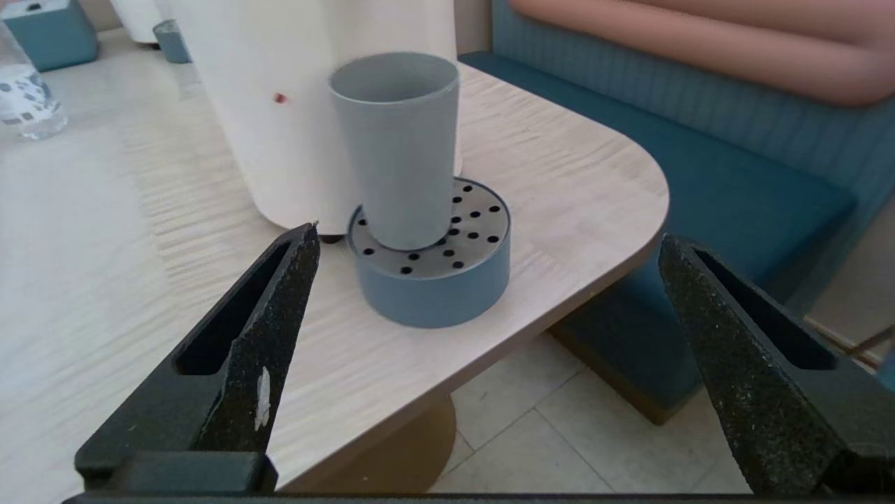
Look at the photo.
1. Does the grey-blue cup fit in 3 cm of space side to side?
Options: No | Yes
No
2. what is distance of the grey-blue cup to the camera
Options: 29.7 cm | 46.3 cm
29.7 cm
3. Need depth of the round drip tray from the camera.
Options: 15.2 cm | 7.7 cm | 3.9 cm | 29.9 cm
29.9 cm
4. Taking depth into account, what's the distance between the round drip tray at (430, 285) and the grey-blue cup at (396, 88)?
Options: 13.0 cm | 7.4 cm | 4.3 cm
13.0 cm
5. How long is the grey-blue cup, measured along its longest visible side?
Options: 76.8 cm | 12.7 cm | 23.1 cm | 42.1 cm
12.7 cm
